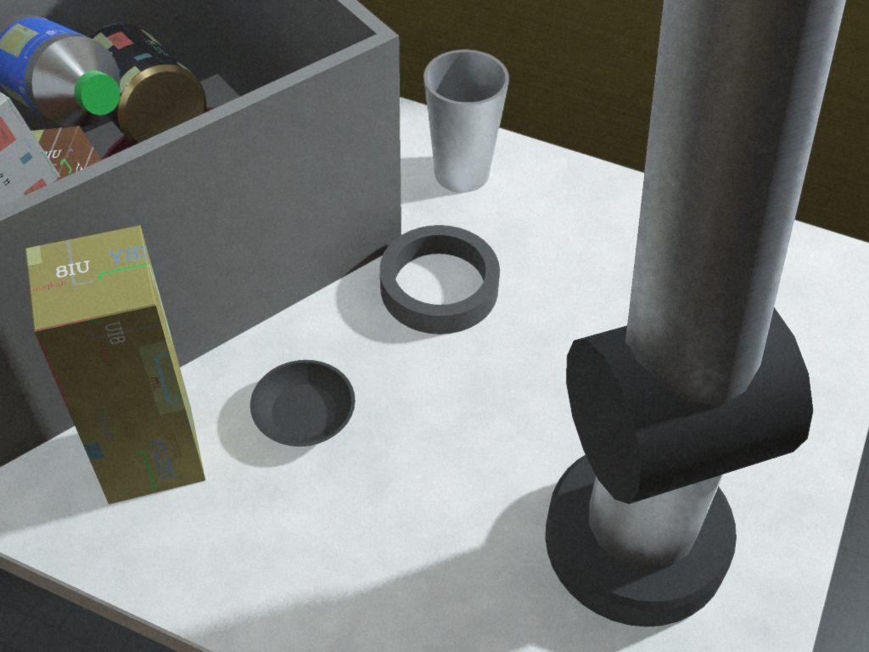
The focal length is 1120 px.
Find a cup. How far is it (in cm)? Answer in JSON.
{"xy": [462, 122], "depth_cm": 93.5}
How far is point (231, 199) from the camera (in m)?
0.798
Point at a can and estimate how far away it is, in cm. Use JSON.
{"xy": [149, 84], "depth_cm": 87.8}
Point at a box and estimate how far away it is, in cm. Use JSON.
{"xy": [114, 361], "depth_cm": 69.1}
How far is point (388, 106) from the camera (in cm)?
84.1
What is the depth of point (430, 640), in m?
0.751
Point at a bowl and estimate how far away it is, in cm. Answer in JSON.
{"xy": [302, 402], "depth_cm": 86.3}
